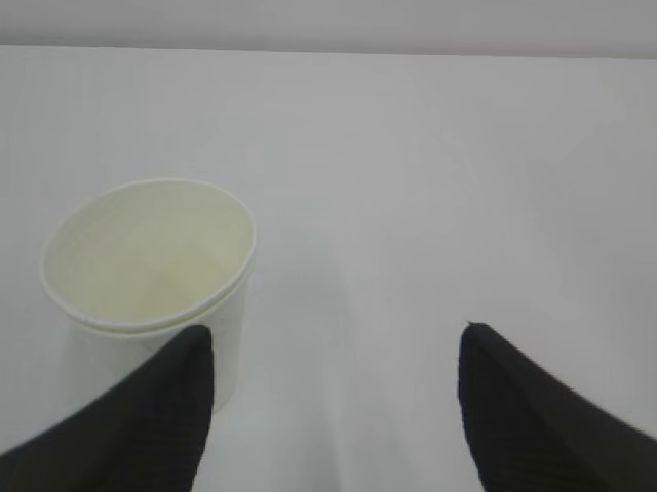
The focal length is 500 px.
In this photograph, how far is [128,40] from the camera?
505mm

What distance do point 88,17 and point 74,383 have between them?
39.2cm

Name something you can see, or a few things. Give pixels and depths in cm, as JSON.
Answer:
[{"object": "paper cup", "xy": [154, 282], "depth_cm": 23.1}]

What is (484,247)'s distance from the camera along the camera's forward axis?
31.6 cm

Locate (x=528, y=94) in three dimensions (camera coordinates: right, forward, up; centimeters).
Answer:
(18.9, 48.2, 12.8)

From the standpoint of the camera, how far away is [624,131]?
1.454ft

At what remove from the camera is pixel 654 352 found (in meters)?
0.27

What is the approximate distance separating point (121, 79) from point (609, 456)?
457 mm

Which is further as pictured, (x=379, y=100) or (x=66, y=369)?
(x=379, y=100)

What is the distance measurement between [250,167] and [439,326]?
17.5cm

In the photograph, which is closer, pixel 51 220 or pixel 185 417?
pixel 185 417

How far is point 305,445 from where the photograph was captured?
213 millimetres

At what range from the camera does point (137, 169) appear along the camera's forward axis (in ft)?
1.13

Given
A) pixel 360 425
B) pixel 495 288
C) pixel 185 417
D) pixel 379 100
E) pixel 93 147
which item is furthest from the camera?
pixel 379 100

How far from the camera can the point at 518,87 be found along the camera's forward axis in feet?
1.61

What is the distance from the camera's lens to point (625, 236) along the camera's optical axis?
336 mm

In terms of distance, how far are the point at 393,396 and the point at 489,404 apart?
14.1cm

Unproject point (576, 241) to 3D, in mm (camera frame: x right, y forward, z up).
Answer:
(159, 327, -8)
